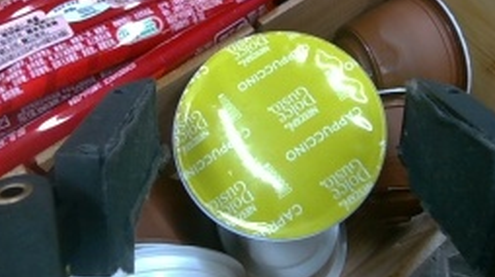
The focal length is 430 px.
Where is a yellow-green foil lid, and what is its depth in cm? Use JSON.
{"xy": [279, 141], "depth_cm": 10.3}
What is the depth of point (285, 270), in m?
0.121
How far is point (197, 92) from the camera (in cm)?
11.2
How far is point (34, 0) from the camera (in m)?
0.131
